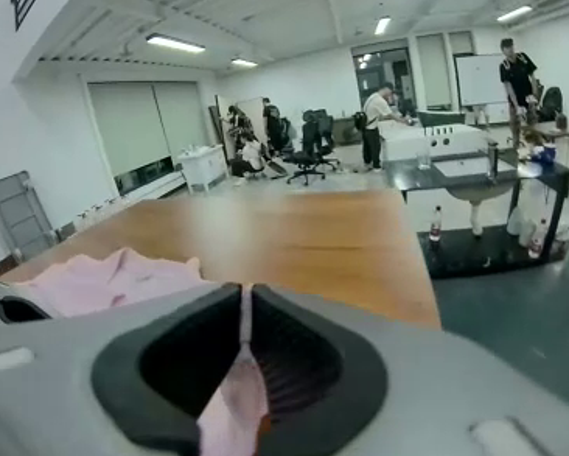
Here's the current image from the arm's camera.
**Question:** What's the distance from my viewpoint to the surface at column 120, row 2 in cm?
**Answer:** about 121 centimetres

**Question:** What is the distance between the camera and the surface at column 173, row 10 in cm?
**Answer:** about 183 centimetres

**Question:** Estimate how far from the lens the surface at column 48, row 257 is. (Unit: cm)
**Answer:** about 52 centimetres

